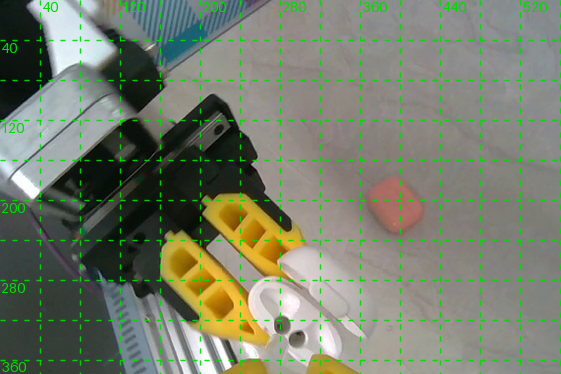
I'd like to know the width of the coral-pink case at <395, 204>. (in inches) 2.4
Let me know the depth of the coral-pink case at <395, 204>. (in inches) 16.2
